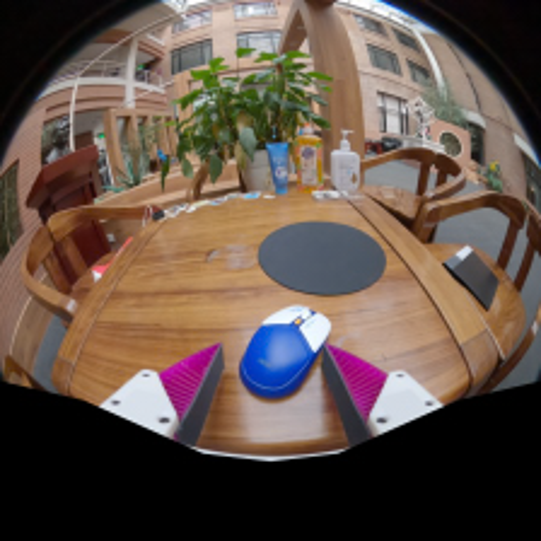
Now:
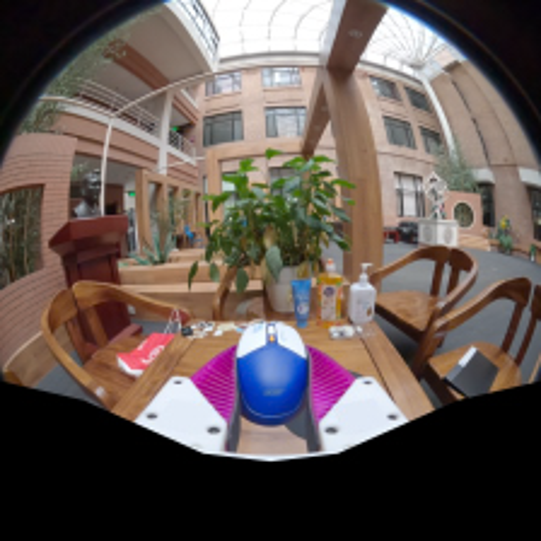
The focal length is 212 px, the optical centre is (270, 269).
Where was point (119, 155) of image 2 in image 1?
[86, 105]
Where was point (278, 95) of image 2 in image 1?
[252, 23]
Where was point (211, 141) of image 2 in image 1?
[179, 69]
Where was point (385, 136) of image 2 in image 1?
[368, 59]
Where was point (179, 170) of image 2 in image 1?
[148, 100]
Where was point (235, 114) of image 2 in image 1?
[204, 42]
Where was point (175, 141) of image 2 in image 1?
[141, 76]
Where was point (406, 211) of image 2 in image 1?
[390, 128]
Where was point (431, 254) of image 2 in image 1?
[415, 156]
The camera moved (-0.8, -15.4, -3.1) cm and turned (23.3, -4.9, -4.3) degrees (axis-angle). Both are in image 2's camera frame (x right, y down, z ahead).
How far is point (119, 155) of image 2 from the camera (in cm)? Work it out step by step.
Same point in image 1: (86, 105)
Lens distortion: too large to triangulate
Depth ~ 384.3 cm
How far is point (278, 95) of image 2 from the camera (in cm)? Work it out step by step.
Same point in image 1: (252, 23)
Lens distortion: too large to triangulate
Depth ~ 565.4 cm
